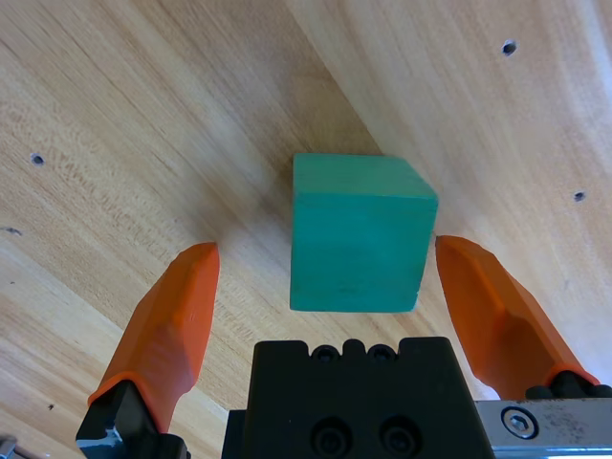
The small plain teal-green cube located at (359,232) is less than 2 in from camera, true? No
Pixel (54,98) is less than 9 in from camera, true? Yes
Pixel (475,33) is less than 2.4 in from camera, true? No
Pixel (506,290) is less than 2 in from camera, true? No
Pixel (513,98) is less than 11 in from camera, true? Yes
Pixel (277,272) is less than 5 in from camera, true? No
